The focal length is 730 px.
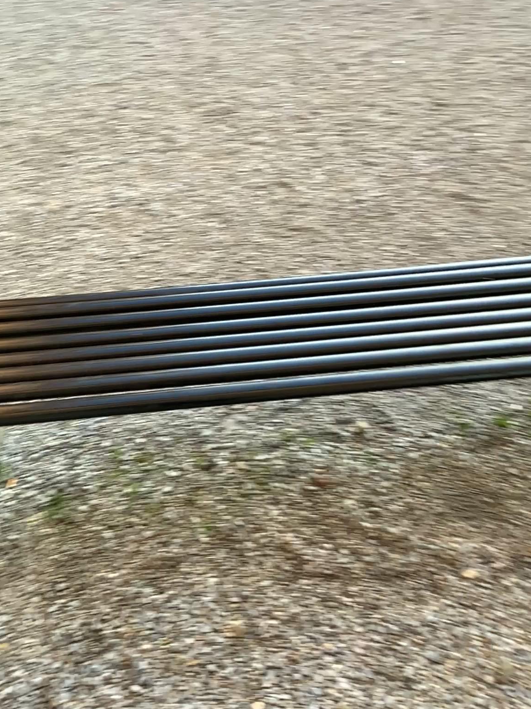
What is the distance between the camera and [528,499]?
78.7 inches

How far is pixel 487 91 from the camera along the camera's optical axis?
15.7ft

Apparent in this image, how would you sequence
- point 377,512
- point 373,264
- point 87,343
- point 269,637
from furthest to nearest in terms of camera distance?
1. point 373,264
2. point 377,512
3. point 87,343
4. point 269,637

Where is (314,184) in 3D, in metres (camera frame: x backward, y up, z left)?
(-3.71, 0.87, -0.25)

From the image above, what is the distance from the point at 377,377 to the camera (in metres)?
1.70

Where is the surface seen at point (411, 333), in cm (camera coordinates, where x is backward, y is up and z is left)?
(-182, 5, -36)

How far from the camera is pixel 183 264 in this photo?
310 cm

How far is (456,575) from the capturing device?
181 cm

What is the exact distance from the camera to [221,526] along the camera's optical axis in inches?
77.0

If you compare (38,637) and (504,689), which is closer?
(504,689)

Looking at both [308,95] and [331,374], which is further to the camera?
[308,95]

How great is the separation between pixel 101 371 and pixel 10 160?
2858 mm

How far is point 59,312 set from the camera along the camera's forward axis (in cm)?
196

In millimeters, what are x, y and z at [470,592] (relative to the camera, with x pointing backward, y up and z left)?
(-1768, -564, -486)

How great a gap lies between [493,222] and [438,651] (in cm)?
219

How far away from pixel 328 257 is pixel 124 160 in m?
1.58

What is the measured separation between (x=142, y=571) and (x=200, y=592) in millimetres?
166

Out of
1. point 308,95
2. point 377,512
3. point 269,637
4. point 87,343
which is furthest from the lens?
point 308,95

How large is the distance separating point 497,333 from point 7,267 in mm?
2169

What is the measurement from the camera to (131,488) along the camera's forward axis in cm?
208

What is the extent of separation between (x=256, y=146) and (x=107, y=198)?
0.98 meters

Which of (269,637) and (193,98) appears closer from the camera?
(269,637)

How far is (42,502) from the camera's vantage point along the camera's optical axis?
204cm
